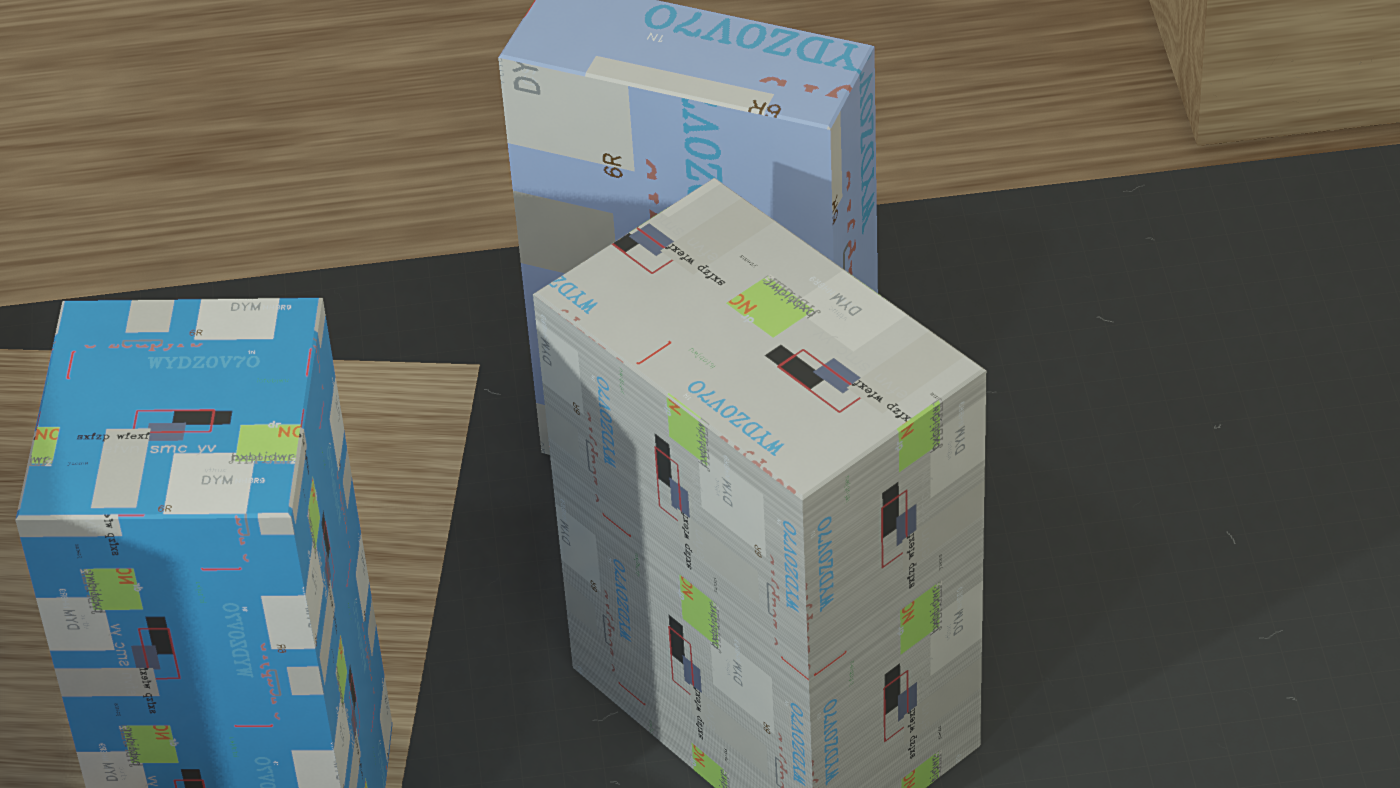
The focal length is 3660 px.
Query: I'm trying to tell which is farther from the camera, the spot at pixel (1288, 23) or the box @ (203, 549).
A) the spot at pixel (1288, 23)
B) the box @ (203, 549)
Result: A) the spot at pixel (1288, 23)
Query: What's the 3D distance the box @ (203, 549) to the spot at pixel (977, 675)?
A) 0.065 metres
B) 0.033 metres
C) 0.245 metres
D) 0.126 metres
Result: C) 0.245 metres
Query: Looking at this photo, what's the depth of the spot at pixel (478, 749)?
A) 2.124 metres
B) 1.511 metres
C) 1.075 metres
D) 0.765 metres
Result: C) 1.075 metres
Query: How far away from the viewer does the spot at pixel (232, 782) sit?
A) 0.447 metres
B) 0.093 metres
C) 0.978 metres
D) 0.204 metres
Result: C) 0.978 metres
